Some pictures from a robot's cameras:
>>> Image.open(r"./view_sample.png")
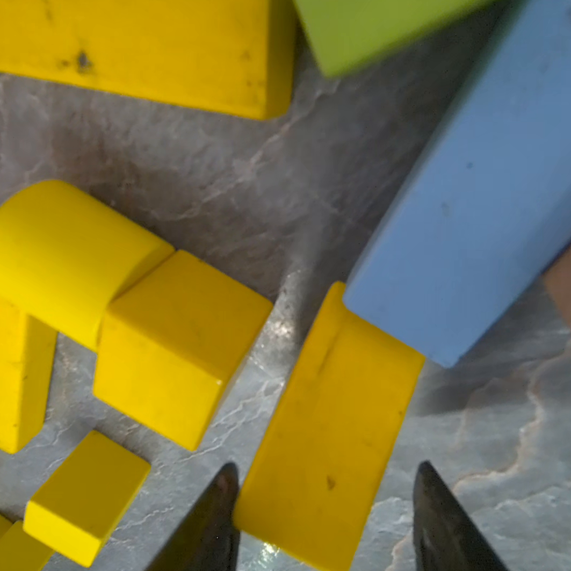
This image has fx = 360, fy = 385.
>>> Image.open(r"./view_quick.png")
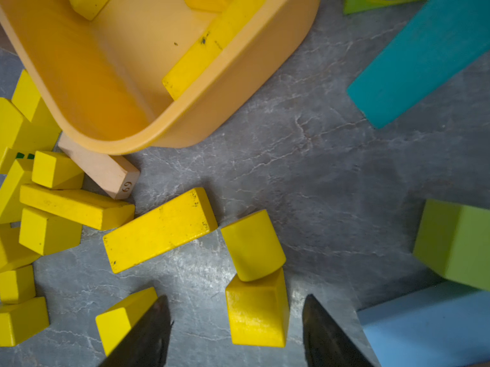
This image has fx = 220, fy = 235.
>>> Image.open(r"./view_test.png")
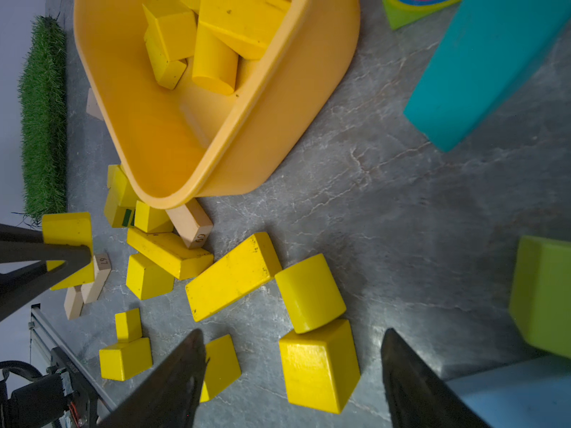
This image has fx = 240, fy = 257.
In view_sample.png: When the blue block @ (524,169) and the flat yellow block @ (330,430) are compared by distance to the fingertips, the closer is the flat yellow block.
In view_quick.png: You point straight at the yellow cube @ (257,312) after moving 12 millimetres right and 20 millimetres down.
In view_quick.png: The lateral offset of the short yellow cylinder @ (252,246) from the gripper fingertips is 10 millimetres right.
